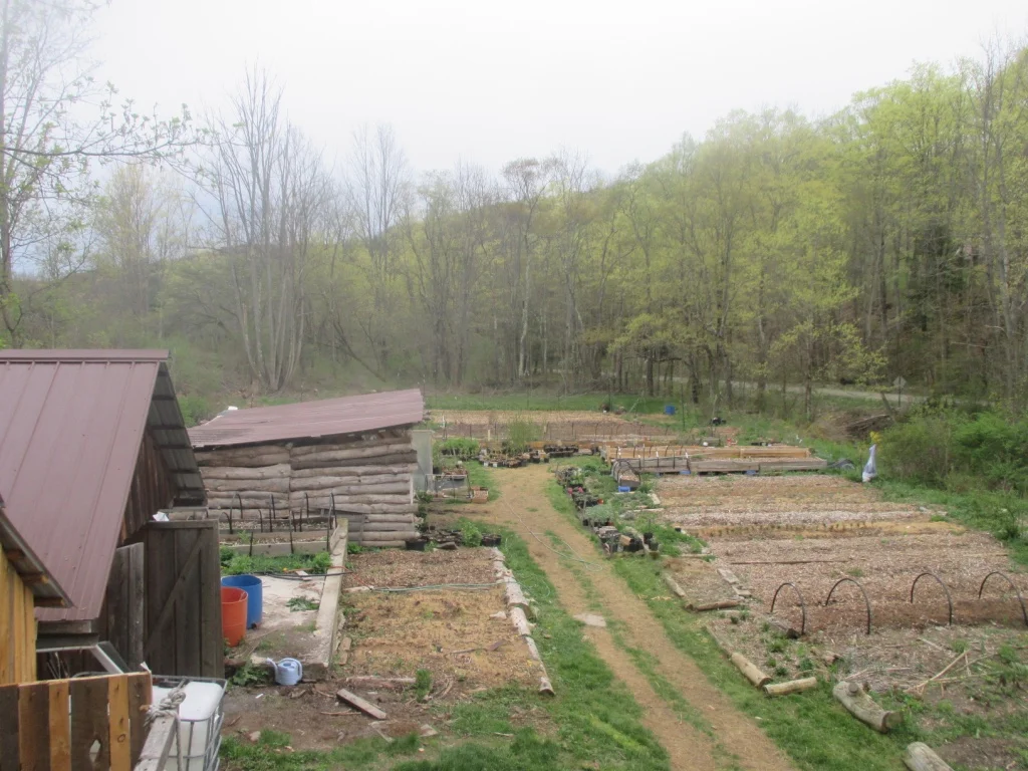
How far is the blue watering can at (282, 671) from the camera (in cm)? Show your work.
Edges: (266, 664), (301, 664)
Physical size ≈ 34.5 cm
Size in the image = 301 − 266 = 35 px
Focal length ≈ 710 px
Depth = focal length × physical size / size in the image = 710 × 34.5 / 35 = 699.9 cm
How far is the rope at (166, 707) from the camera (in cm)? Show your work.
Edges: (178, 685), (178, 722)
Physical size ≈ 18.5 cm
Size in the image = 722 − 685 = 37 px
Depth = focal length × physical size / size in the image = 710 × 18.5 / 37 = 355.0 cm
